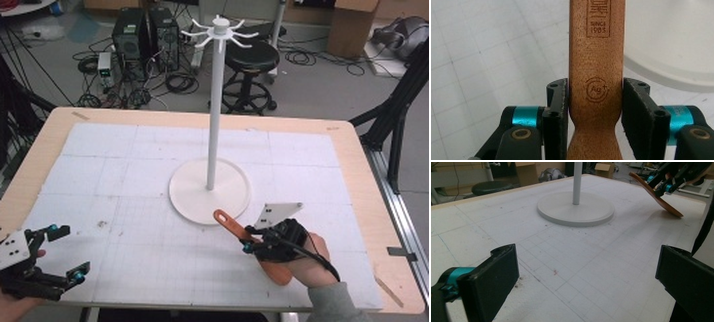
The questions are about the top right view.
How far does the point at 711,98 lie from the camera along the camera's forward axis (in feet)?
0.614

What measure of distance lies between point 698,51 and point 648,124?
0.150m

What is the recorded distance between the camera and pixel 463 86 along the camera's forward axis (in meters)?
0.177

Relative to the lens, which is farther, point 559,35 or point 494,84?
point 559,35

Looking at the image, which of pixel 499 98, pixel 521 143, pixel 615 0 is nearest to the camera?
pixel 521 143

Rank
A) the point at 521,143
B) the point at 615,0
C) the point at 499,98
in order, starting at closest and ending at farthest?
the point at 521,143 → the point at 615,0 → the point at 499,98

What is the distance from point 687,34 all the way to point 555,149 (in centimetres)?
17.9

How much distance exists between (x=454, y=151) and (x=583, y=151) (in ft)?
0.366

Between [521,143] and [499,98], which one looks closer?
[521,143]

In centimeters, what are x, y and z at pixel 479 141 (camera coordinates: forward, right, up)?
(15.9, -6.7, -4.5)

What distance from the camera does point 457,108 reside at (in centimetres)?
16.9

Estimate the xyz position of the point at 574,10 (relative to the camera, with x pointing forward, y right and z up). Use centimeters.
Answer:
(9.0, 0.1, 2.8)

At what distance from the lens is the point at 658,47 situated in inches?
7.54

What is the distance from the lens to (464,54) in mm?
190

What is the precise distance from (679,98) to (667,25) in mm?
67

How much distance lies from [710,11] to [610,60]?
18.1 cm

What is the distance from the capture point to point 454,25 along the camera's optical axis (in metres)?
0.203

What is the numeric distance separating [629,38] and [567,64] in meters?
0.058

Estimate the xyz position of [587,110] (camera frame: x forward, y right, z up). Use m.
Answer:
(0.091, 0.006, -0.012)

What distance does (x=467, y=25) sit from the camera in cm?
20.4

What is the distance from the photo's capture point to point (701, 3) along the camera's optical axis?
0.717 feet

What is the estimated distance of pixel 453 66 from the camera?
0.606 feet

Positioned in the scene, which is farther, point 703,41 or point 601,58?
point 703,41
